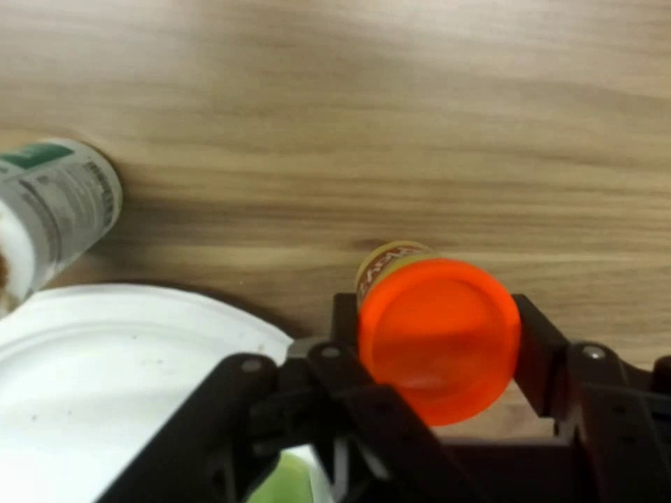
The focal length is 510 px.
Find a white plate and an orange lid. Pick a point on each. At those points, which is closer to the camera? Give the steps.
White plate: at (32, 399), depth: about 22.4 cm
Orange lid: at (439, 325), depth: about 15.2 cm
Depths: 15.2 < 22.4
Closer to the camera: orange lid
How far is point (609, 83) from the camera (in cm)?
20.2
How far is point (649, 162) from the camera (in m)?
0.215
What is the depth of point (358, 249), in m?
0.218
